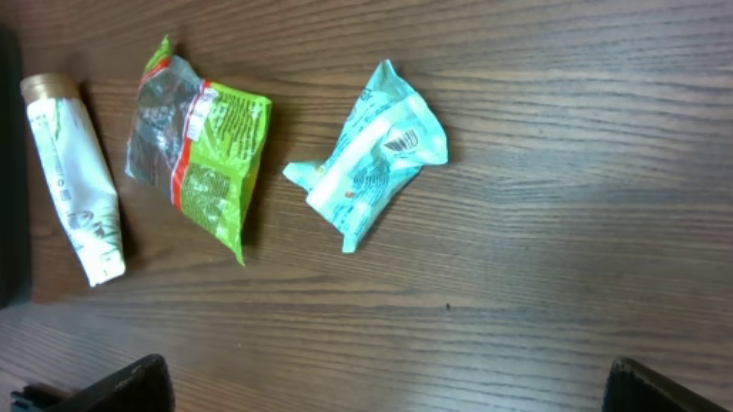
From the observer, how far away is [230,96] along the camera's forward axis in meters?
0.38

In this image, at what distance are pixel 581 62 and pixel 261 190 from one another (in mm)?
272

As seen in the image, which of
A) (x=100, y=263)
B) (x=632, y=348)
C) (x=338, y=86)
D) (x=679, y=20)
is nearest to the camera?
(x=679, y=20)

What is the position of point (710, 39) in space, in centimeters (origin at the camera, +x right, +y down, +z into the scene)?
(20.4, -9.9, 26.4)

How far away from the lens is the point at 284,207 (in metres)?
0.40

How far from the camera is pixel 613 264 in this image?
11.61 inches

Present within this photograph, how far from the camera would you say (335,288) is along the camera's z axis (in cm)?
38.7

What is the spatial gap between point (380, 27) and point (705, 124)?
228 mm

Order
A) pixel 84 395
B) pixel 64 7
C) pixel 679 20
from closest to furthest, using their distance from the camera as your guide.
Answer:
1. pixel 84 395
2. pixel 679 20
3. pixel 64 7

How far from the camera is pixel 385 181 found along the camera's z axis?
0.33 meters

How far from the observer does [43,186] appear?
546mm

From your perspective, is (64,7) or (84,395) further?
(64,7)

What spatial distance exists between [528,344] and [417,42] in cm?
23.4

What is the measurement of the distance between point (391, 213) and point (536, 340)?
141mm

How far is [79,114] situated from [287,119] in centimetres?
23.8

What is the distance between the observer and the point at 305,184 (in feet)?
1.14

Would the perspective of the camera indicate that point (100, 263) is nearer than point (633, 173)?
No

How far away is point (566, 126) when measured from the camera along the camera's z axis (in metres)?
0.30

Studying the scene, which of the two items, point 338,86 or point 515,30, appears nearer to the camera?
point 515,30

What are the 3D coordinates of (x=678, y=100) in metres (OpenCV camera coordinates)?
(0.191, -0.065, 0.274)

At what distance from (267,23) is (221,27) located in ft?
0.16

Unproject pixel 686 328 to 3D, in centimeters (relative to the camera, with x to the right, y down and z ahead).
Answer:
(20.2, 7.7, 27.9)

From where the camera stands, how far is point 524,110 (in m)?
0.31
